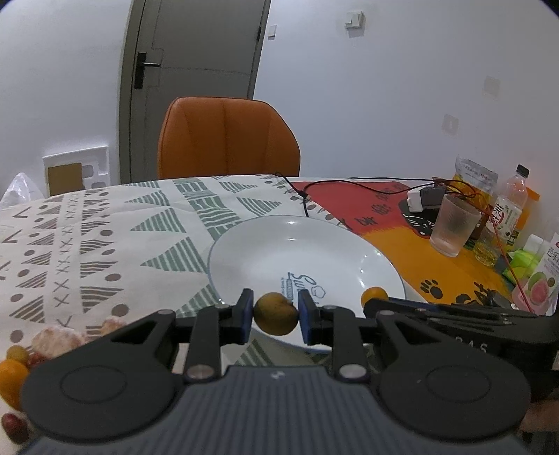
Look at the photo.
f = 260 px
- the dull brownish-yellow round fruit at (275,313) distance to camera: 126 mm
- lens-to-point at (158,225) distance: 339 mm
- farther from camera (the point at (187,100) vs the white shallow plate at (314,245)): The point at (187,100)
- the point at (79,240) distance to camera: 274 mm
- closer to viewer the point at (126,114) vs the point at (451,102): The point at (451,102)
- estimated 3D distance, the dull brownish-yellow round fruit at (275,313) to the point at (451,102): 868 mm
